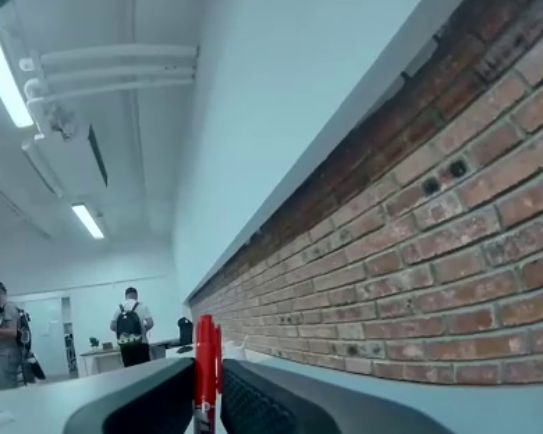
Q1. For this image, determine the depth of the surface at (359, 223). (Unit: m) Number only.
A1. 0.590

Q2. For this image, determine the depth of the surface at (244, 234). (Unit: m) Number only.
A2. 1.022

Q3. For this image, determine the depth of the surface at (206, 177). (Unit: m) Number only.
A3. 1.372

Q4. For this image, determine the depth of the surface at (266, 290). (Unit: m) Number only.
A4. 1.041

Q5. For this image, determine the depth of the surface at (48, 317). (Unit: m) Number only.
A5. 2.317

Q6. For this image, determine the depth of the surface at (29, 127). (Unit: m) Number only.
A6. 1.013

